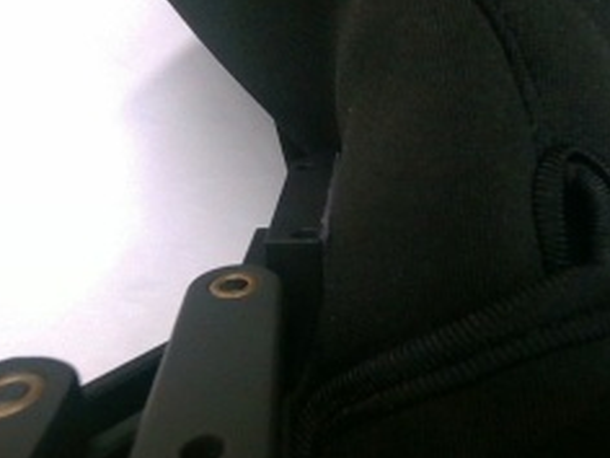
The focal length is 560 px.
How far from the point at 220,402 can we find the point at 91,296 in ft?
0.305

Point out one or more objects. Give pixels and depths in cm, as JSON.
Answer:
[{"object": "black glove", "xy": [456, 164], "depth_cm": 7.1}]

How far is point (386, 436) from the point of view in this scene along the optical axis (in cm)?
7.0

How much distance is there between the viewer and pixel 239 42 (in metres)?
0.114

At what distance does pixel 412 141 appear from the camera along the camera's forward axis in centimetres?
7.4

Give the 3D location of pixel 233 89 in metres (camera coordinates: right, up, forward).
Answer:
(-0.018, 0.037, 0.152)

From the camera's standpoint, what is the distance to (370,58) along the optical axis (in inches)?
3.18

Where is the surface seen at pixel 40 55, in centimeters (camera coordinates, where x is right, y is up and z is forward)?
(-7.0, 4.7, 16.0)

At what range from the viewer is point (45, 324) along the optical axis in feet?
0.468

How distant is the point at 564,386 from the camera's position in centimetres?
6.5

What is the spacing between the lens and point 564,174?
6.9 cm

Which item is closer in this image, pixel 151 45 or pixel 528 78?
pixel 528 78

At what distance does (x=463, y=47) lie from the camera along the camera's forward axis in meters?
0.072

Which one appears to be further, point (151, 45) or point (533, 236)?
point (151, 45)

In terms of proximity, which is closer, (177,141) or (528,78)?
(528,78)

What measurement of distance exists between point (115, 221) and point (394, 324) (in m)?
0.095

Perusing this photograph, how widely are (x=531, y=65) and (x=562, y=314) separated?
33mm
